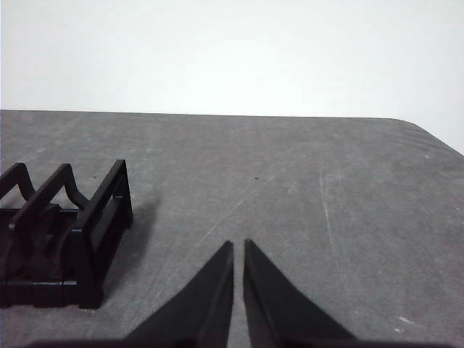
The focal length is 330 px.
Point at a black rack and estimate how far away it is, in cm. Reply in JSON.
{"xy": [56, 250], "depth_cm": 29.6}
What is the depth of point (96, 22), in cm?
62.9
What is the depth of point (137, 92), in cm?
68.9
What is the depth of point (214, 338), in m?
0.082
